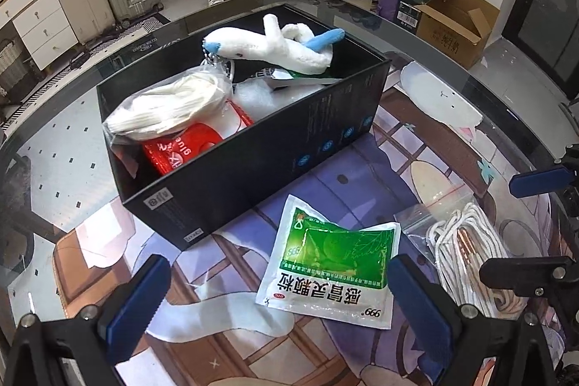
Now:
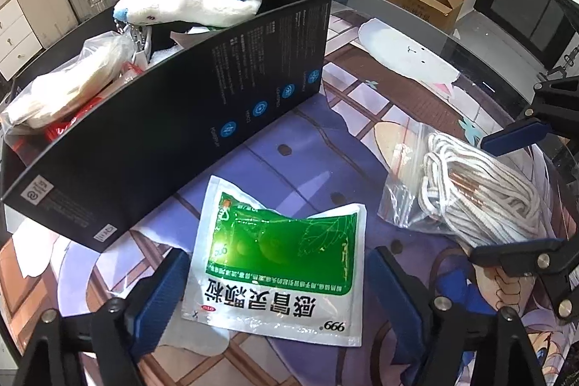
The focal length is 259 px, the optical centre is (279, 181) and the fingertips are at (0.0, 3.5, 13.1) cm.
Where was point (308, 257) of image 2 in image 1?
[358, 259]
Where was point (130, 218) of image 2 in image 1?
[211, 224]
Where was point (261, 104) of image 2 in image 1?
[329, 142]
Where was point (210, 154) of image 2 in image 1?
[286, 178]
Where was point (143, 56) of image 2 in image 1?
[231, 88]
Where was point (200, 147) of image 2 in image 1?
[280, 173]
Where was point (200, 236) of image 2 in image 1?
[278, 240]
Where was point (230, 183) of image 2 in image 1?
[303, 201]
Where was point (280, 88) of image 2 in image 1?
[344, 130]
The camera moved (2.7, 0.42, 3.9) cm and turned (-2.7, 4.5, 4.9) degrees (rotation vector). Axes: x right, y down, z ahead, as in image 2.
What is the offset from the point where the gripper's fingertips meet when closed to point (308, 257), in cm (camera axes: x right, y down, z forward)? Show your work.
Same point in image 1: (358, 259)
Lens distortion: too large to triangulate
Depth by eye ≈ 10.9 cm
Right of the camera = (x − centre x) × depth ÷ focal length = (308 − 279) × 10.9 ÷ 259 = 1.2 cm
Down from the camera = (y − centre y) × depth ÷ focal length = (257 − 181) × 10.9 ÷ 259 = 3.2 cm
From the fingertips = (right, down, depth) − fingertips = (1.2, 3.2, 10.9) − (0.0, 3.5, 13.1) = (1.2, -0.3, -2.2) cm
Would closing now pinch that exact spot? yes
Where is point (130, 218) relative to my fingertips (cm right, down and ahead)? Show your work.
Same point in image 1: (211, 224)
Lens distortion: too large to triangulate
Depth by eye ≈ 11.7 cm
Right of the camera ≈ -7.7 cm
Down from the camera ≈ 1.9 cm
From the fingertips = (right, down, depth) − fingertips = (-7.7, 1.9, 11.7) − (0.0, 3.5, 13.1) = (-7.7, -1.6, -1.4) cm
Would closing now pinch that exact spot? no
